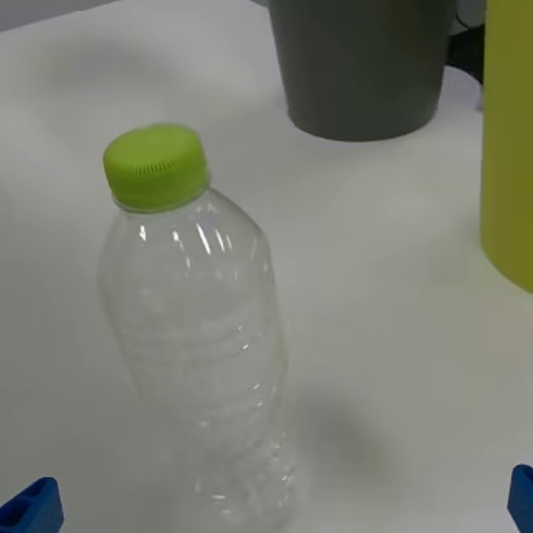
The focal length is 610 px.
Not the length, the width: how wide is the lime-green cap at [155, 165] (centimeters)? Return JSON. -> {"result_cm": 3.1}
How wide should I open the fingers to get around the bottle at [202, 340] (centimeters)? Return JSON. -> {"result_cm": 6.2}
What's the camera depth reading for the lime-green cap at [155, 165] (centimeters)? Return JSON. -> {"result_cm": 18.1}
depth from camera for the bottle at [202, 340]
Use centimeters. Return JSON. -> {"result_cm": 21.1}
